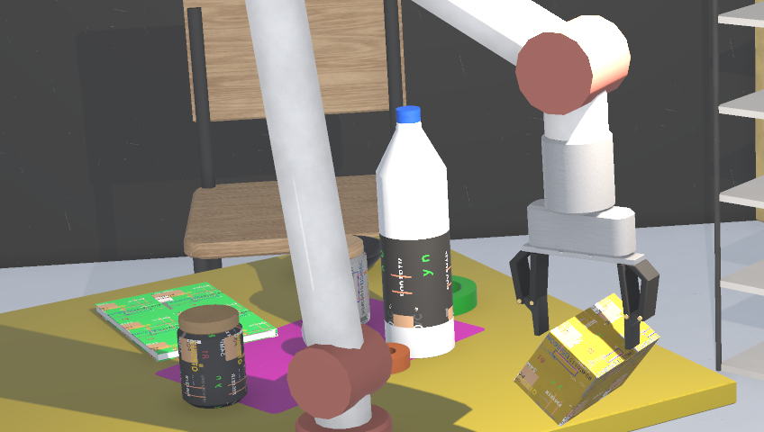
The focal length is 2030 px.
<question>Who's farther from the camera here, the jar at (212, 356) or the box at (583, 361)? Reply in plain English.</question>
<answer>The jar lies farther out.</answer>
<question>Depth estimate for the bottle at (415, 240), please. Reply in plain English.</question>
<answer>About 249 cm.</answer>
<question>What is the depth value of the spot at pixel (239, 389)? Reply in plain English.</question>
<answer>Close to 241 cm.</answer>
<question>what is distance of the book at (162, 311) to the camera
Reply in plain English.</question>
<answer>The book at (162, 311) sits about 274 cm away.</answer>
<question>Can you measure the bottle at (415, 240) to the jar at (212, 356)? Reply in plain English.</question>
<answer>roughly 30 cm</answer>
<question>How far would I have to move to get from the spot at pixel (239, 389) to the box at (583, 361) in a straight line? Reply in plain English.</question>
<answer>Roughly 55 cm in a straight line.</answer>
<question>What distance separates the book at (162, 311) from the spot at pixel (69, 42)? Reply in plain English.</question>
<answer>Straight line: 237 cm.</answer>
